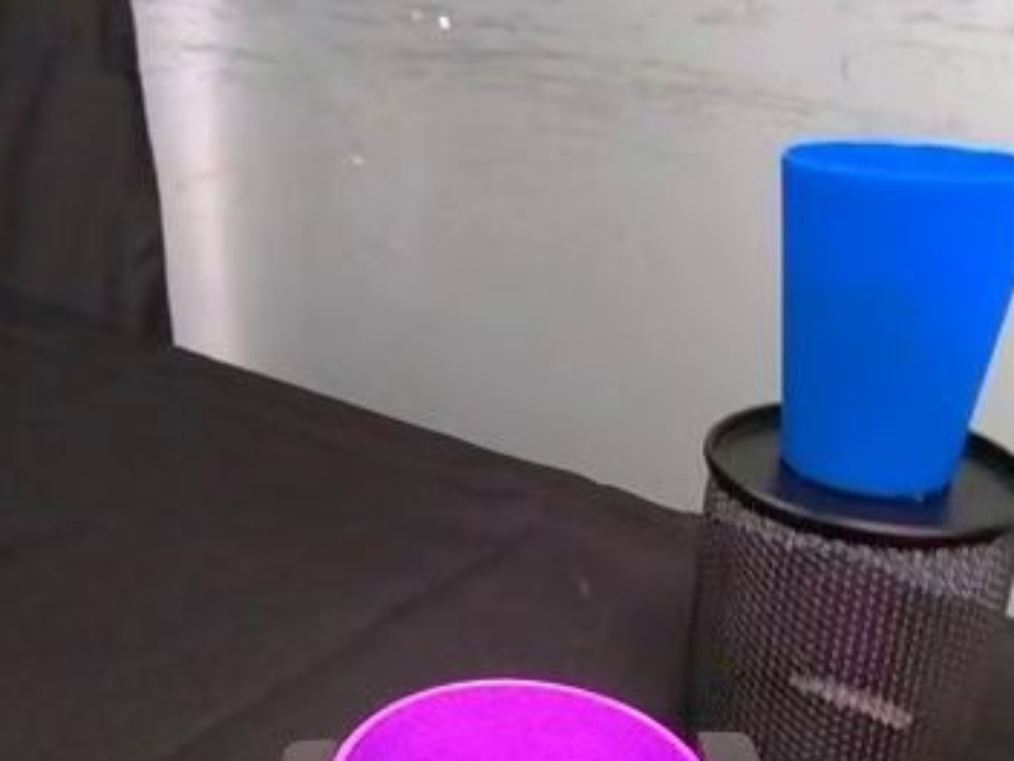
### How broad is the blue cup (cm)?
5.0cm

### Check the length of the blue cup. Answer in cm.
9.4cm

